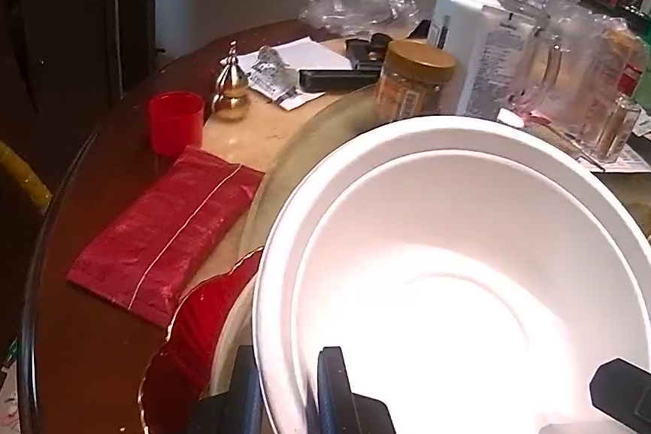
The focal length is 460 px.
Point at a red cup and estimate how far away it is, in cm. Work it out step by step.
Position in the image: (175, 122)
Endpoints: (148, 126), (204, 126)
Span in pixels = 204 − 148 = 56 px
Real span ≈ 5.3 cm
Depth = focal length × real span / span in pixels = 460 × 5.3 / 56 = 43.5 cm
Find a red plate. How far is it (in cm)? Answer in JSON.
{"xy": [205, 326], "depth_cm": 21.8}
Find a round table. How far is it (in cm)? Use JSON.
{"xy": [55, 371], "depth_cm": 25.9}
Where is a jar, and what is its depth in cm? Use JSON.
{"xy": [416, 77], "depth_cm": 40.5}
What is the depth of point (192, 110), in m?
0.424
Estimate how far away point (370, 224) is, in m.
0.158
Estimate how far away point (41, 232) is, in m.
0.344
